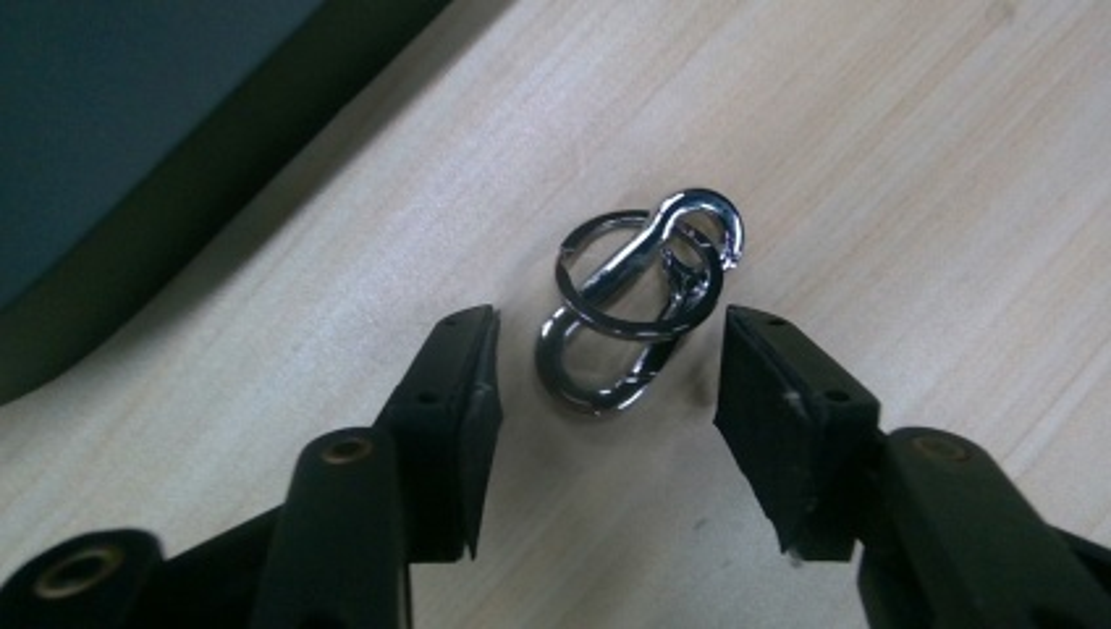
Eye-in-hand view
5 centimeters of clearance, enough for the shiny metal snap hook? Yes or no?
Yes.
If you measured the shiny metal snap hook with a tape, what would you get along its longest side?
I make the shiny metal snap hook about 5.0 centimeters.
